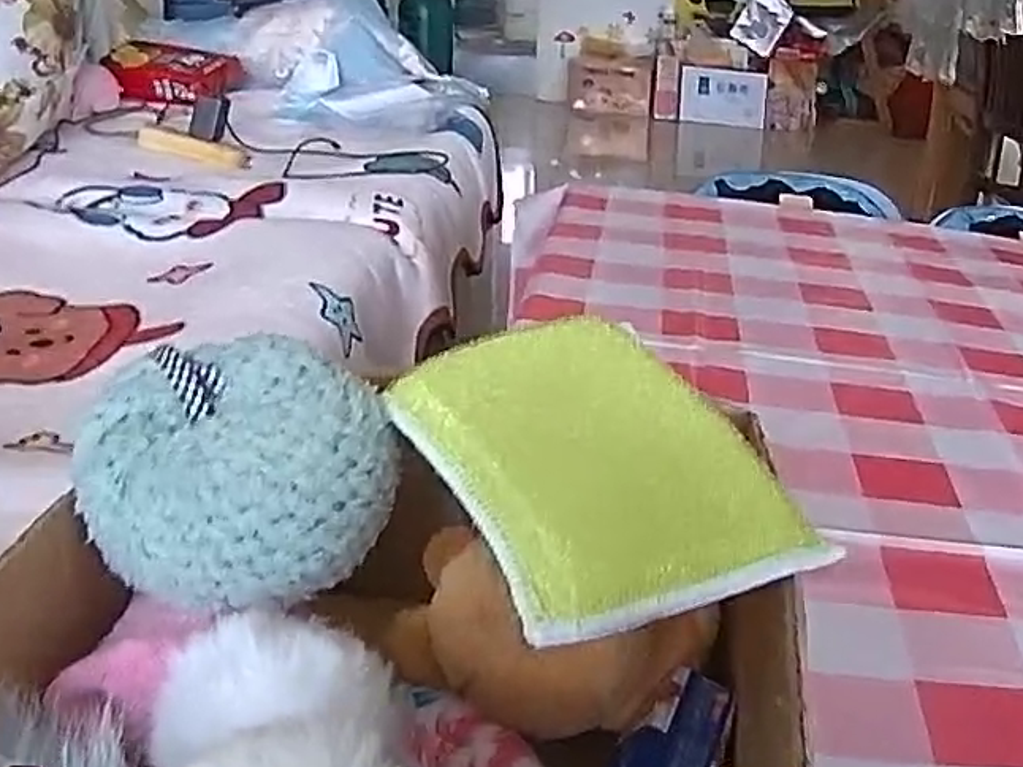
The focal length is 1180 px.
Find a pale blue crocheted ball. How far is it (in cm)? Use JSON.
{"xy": [224, 473], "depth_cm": 30.7}
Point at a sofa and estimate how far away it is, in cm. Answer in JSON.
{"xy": [73, 259], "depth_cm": 118.7}
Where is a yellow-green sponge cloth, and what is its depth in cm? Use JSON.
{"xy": [596, 480], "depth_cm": 29.4}
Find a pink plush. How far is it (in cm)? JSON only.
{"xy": [121, 663], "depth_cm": 30.8}
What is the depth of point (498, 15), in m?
5.029
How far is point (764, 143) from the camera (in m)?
3.822
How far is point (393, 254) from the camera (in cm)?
125.0
